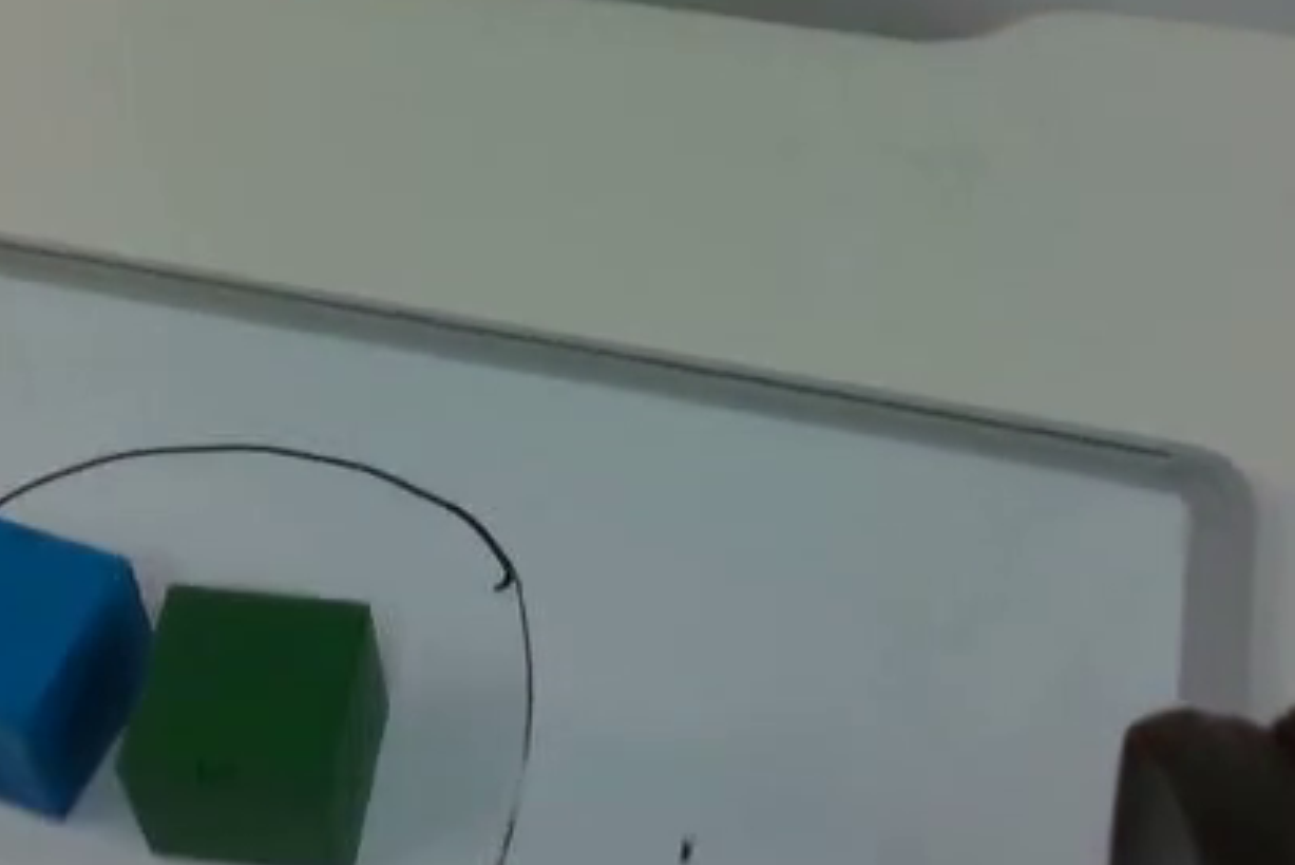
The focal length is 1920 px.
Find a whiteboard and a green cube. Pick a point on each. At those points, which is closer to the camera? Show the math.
Whiteboard: at (850, 663), depth ≈ 49.9 cm
Green cube: at (251, 743), depth ≈ 43.1 cm
Compare the depths: 43.1 < 49.9
Answer: green cube
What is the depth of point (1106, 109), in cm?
64.2
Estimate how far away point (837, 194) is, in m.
0.619
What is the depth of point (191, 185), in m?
0.634
